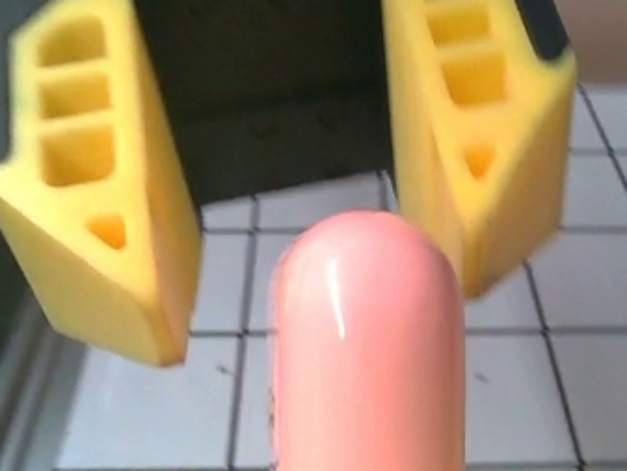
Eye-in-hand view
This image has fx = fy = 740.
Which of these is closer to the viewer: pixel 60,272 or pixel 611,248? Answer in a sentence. Between pixel 60,272 and pixel 611,248, the one that comes first in depth is pixel 60,272.
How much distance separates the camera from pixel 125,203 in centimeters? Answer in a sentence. The depth of pixel 125,203 is 10 cm.
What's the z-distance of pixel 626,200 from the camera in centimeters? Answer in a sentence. The range from the camera to pixel 626,200 is 58 cm.
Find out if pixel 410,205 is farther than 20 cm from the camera Nope.
